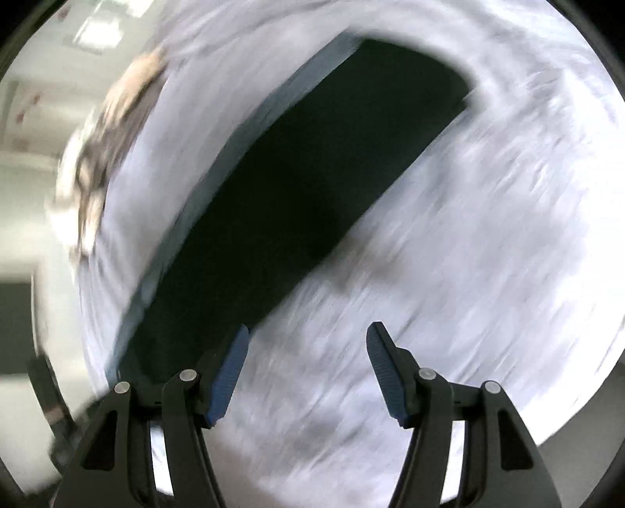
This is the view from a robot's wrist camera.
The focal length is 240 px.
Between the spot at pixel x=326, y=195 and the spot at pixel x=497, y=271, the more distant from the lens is the spot at pixel x=326, y=195.
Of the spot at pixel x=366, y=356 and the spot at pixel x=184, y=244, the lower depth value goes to the spot at pixel x=366, y=356.
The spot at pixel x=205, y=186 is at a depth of 247 mm.
